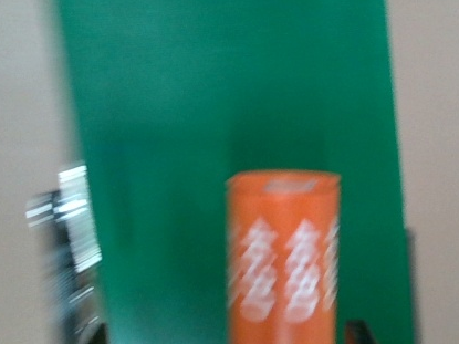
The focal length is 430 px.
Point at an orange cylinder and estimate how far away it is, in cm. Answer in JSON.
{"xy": [279, 278], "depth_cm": 15.6}
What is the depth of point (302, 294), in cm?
15.7
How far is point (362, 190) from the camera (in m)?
0.207
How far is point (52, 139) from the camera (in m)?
0.246
